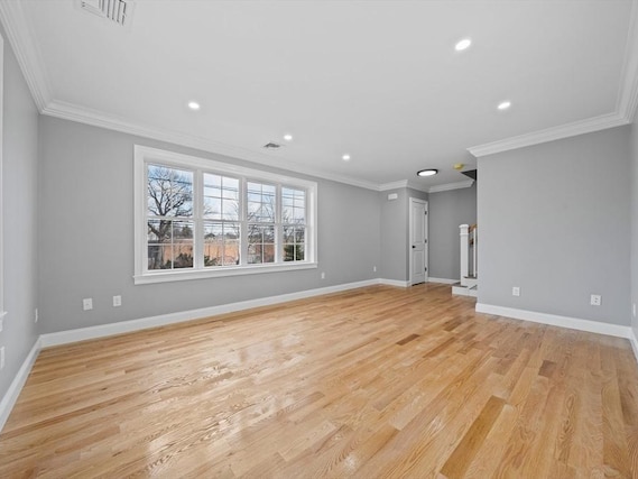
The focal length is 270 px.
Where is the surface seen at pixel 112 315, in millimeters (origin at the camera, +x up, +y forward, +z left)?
(-875, 3030, 2381)

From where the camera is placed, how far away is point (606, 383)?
221 centimetres

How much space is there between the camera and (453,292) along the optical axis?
5.71m

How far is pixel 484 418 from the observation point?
1.73 meters

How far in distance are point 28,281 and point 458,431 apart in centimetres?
343

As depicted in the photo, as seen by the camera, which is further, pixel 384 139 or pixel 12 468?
pixel 384 139

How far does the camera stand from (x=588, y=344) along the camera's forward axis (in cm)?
300

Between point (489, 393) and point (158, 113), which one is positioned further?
point (158, 113)

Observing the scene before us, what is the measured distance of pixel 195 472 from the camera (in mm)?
1243

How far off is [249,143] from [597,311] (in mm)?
4818

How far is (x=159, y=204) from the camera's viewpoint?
348 centimetres

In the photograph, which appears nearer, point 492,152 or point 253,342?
point 253,342

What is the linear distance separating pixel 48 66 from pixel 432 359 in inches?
163

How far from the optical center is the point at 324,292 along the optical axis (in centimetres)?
554

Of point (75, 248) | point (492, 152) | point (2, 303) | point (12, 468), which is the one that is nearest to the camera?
point (12, 468)

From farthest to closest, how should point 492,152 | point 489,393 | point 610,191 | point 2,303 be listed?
point 492,152 > point 610,191 > point 489,393 > point 2,303

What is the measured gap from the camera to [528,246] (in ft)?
12.6

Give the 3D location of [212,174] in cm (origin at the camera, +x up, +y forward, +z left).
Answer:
(96, 398, 159)

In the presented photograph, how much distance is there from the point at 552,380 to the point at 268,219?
12.9 ft

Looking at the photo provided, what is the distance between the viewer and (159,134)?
336 centimetres

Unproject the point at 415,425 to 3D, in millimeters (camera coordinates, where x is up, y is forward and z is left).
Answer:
(-1087, 1639, -556)

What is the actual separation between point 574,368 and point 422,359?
4.05 feet

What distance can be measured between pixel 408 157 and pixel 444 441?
4122mm
